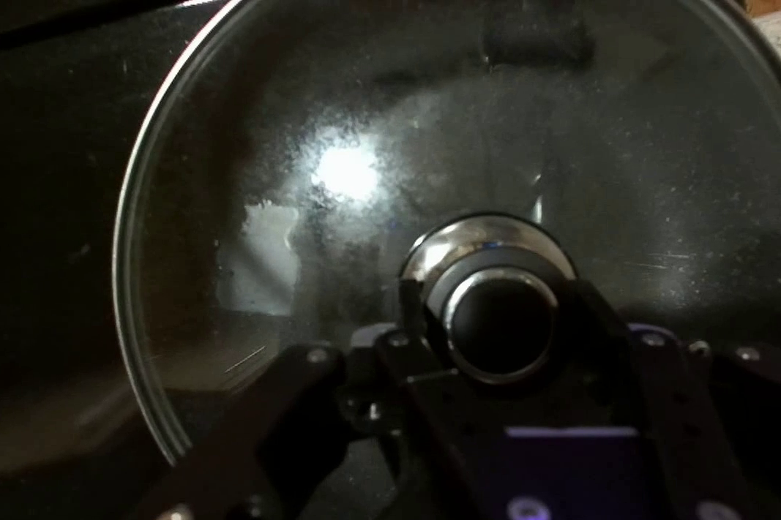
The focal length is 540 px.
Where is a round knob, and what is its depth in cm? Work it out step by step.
Location: (501, 306)
Opposite edges: (486, 381), (509, 267)
Apparent size = sqrt((509 - 486)^2 + (381 - 267)^2) = 116 px
True size ≈ 3.4 cm
Depth = focal length * true size / apparent size = 540 * 3.4 / 116 = 15.8 cm
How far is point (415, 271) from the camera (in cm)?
16.9
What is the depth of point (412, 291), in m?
0.156
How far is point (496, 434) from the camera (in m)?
0.088
